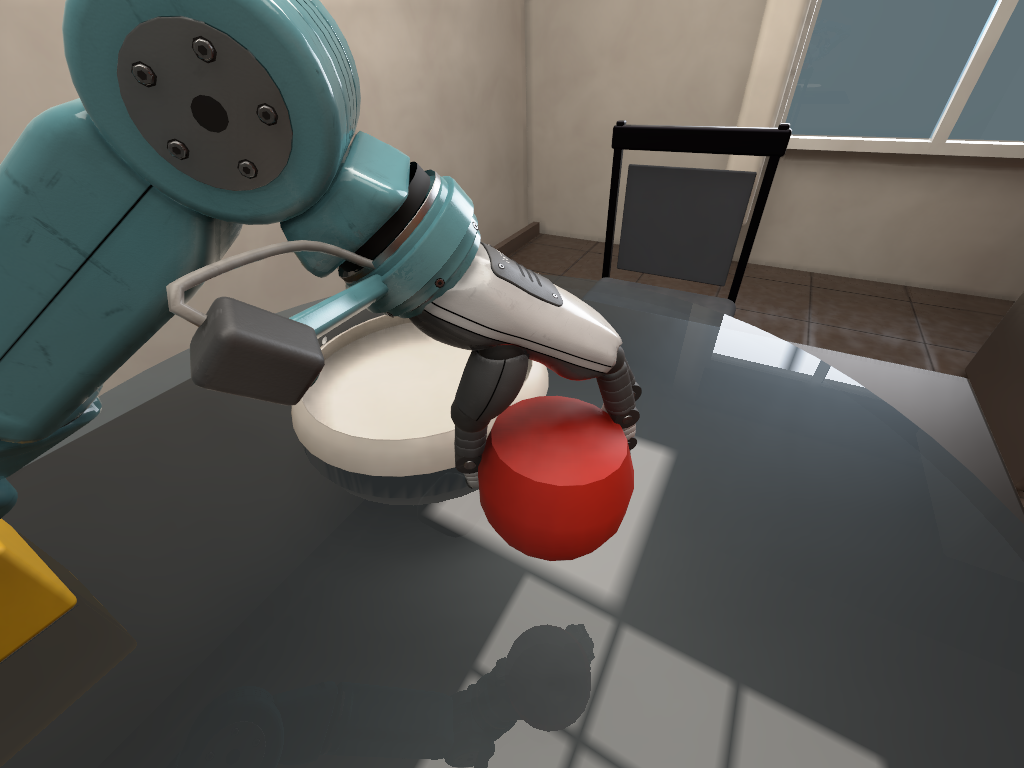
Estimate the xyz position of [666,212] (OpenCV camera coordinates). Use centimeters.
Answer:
(45.9, -50.9, 125.8)

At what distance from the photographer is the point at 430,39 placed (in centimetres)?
200.6

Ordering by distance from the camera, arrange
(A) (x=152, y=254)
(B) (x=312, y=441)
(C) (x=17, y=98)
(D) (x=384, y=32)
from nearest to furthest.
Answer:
(A) (x=152, y=254) < (B) (x=312, y=441) < (C) (x=17, y=98) < (D) (x=384, y=32)

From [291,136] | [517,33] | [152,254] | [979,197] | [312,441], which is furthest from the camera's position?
[517,33]

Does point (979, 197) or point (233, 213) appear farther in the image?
point (979, 197)

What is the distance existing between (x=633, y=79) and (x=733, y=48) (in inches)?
20.55

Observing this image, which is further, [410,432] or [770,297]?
[770,297]

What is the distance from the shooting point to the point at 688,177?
118.0 centimetres

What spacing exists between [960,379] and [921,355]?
5.395 ft

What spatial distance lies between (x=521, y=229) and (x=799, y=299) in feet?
6.027

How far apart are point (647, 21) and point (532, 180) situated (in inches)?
43.63

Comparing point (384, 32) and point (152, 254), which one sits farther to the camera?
point (384, 32)

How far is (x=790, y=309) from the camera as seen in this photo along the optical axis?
2.212 metres

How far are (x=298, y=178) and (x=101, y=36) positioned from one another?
0.049m

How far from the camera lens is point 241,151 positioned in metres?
0.123

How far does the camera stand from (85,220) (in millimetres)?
133

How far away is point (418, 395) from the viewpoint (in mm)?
573

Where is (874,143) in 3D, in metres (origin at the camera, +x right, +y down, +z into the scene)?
(1.763, -1.170, 2.061)

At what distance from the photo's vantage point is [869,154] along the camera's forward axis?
2.155m

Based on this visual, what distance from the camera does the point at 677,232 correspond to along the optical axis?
1273 millimetres

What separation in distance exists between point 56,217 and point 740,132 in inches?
50.86

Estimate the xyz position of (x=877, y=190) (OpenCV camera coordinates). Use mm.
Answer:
(1910, -1011, 2214)

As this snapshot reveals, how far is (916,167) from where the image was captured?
2.098 metres
